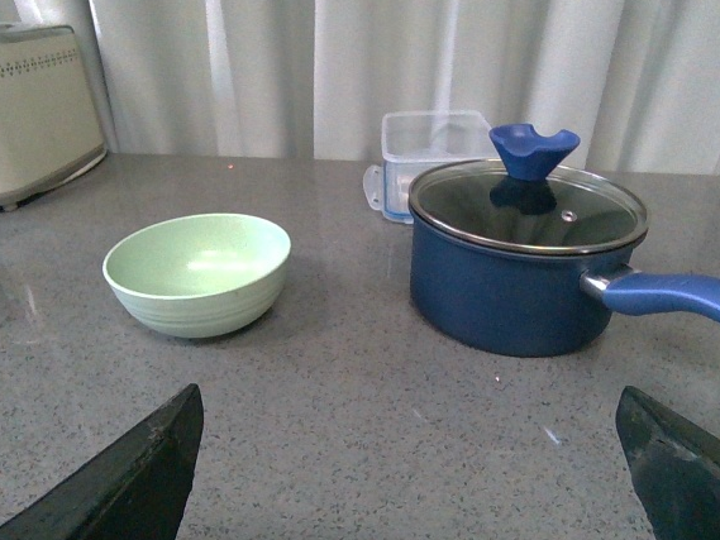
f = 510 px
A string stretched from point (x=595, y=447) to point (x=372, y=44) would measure 58 centimetres.
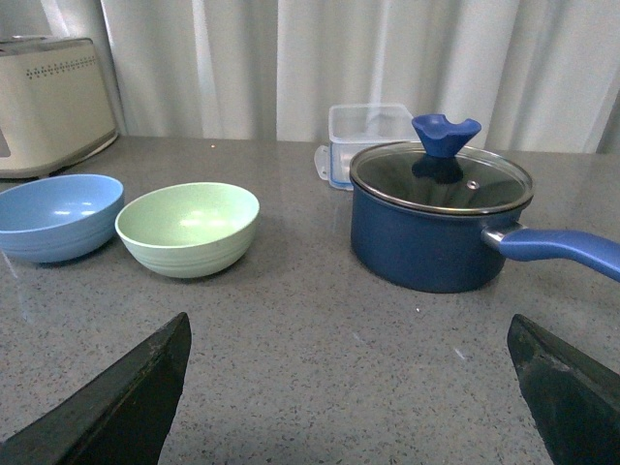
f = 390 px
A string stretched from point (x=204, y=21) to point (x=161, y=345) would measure 69 centimetres.
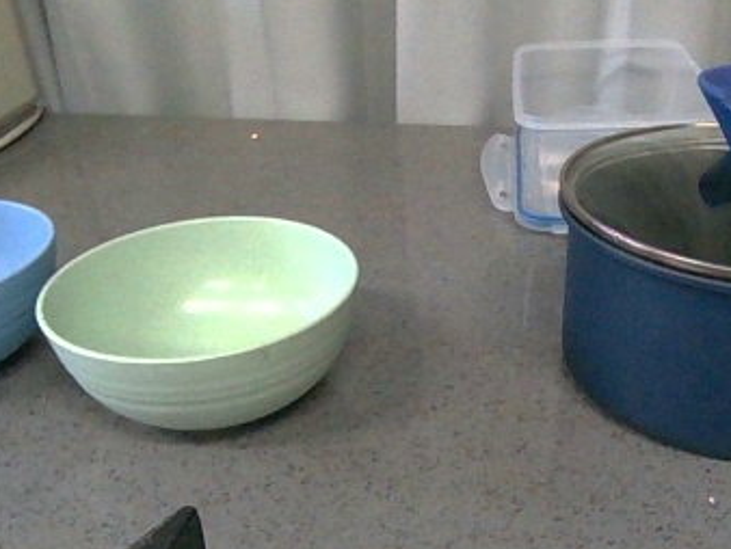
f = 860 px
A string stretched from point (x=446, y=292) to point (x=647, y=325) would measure 17 centimetres.
